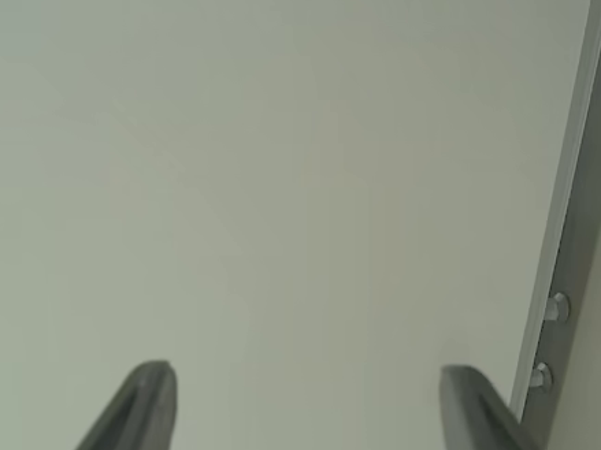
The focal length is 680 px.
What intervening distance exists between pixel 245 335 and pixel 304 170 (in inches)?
7.54

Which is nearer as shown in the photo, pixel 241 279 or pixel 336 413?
pixel 241 279

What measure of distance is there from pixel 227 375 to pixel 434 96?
0.364 m

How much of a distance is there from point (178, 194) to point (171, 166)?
0.029m

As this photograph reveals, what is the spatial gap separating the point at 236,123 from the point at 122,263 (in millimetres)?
180

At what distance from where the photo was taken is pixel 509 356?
0.801m

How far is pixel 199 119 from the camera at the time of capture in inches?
25.38

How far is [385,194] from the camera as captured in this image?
2.300 ft

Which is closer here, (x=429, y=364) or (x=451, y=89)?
(x=451, y=89)

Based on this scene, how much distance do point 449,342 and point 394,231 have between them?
0.528 feet

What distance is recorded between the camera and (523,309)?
2.557 feet

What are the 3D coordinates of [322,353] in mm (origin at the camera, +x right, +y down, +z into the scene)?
(25, 147, 753)

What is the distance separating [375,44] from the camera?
64.9cm

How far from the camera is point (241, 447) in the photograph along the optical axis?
778mm

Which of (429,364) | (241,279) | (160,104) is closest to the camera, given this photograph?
(160,104)

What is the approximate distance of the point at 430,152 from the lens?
694mm

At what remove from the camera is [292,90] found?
65.1 cm

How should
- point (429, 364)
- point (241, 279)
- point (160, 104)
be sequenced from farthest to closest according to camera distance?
point (429, 364) > point (241, 279) > point (160, 104)

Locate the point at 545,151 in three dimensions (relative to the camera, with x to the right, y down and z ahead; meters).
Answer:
(0.252, -0.074, 0.717)

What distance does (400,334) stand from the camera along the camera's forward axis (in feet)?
2.501

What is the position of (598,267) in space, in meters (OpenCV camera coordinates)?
(0.344, 0.050, 0.783)

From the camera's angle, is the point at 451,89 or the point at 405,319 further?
the point at 405,319

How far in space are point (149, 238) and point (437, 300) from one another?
32.3 cm
